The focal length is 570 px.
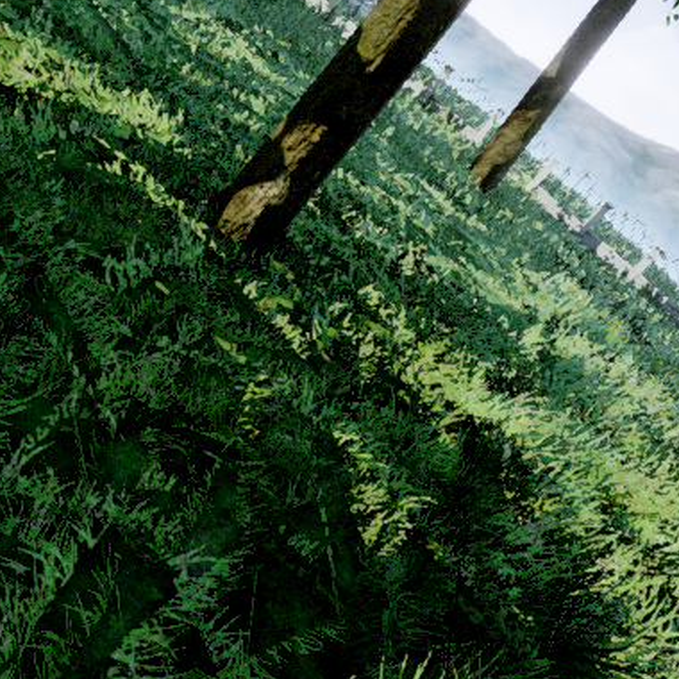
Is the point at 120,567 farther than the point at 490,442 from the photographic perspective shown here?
No

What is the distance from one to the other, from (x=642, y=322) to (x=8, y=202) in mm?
20546

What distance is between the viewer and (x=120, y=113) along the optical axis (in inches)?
270

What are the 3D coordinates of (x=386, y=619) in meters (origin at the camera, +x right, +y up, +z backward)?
(0.30, -1.87, -3.85)

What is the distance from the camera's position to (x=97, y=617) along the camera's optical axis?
2732mm

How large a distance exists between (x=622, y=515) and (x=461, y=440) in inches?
93.7

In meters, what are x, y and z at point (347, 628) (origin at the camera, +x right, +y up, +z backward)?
(0.04, -1.85, -3.67)

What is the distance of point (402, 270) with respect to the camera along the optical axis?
377 inches

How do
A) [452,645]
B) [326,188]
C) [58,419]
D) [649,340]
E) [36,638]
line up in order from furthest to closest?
[649,340] > [326,188] > [452,645] > [58,419] > [36,638]

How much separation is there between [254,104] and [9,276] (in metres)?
8.30

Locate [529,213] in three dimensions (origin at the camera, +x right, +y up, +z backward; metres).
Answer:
(6.99, 4.70, -22.19)

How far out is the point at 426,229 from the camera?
12.3 m

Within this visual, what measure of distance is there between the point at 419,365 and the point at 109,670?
5.18 m

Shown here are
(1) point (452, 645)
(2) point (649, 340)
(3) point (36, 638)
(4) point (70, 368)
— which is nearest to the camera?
(3) point (36, 638)

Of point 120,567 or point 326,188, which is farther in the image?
point 326,188

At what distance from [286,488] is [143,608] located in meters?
1.50

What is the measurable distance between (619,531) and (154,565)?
560 cm

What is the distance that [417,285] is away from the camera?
9.05 meters

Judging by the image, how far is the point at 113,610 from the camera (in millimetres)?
2821

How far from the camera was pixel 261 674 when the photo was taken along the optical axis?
304 centimetres

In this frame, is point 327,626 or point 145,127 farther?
point 145,127

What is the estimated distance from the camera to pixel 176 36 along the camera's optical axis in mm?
10832

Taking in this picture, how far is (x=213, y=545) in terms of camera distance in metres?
3.49
